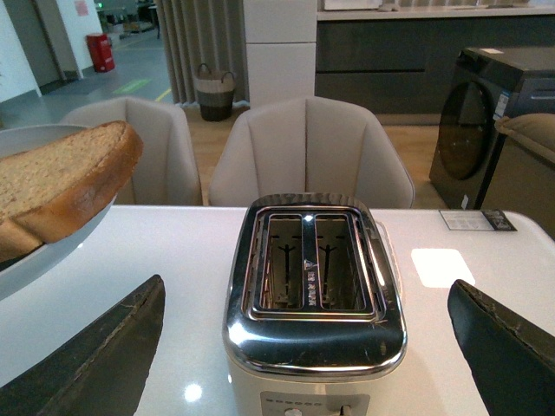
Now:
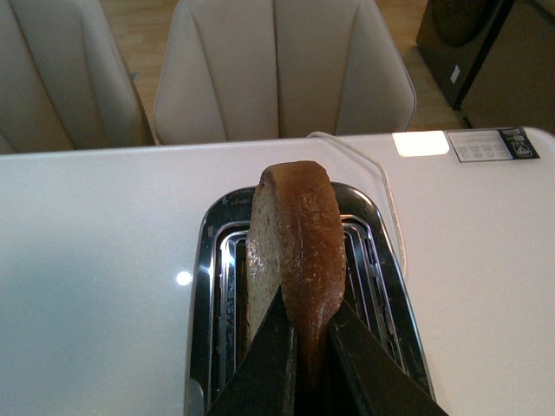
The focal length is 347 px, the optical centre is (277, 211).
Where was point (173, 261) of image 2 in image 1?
[212, 277]
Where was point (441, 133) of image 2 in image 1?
[435, 211]
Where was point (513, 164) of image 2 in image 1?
[494, 233]
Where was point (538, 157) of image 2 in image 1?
[515, 230]
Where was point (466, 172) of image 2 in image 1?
[455, 236]
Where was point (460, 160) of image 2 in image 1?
[450, 228]
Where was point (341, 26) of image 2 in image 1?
[354, 136]
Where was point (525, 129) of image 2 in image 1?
[505, 212]
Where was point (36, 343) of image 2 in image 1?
hidden
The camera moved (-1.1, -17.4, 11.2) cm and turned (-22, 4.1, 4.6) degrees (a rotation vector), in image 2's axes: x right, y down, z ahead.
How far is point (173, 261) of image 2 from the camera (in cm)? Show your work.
Match in image 1: (212, 277)
Lens distortion: small
Corrected for the turn = (212, 277) rotated by (22, -4.1, -4.6) degrees = (186, 148)
Parallax in y = 148 - 261 = -113 px
Pixels from centre = 148 - 211 = -63 px
Depth = (focal length * move down - pixels from centre * move ahead) / parallax = (347 * (-17.4) - (-63) * 11.2) / (-113) = (-6037.8 - (-705.6)) / (-113) = -5332.2 / (-113) = 47.2 cm
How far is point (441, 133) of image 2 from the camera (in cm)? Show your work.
Match in image 1: (435, 211)
Lens distortion: small
Corrected for the turn = (435, 211) rotated by (22, -4.1, -4.6) degrees = (411, 60)
Parallax in y = 60 - 133 = -73 px
Pixels from centre = 60 - 211 = -151 px
Depth = (focal length * move down - pixels from centre * move ahead) / parallax = (347 * (-17.4) - (-151) * 11.2) / (-73) = (-6037.8 - (-1691.2)) / (-73) = -4346.6 / (-73) = 59.5 cm
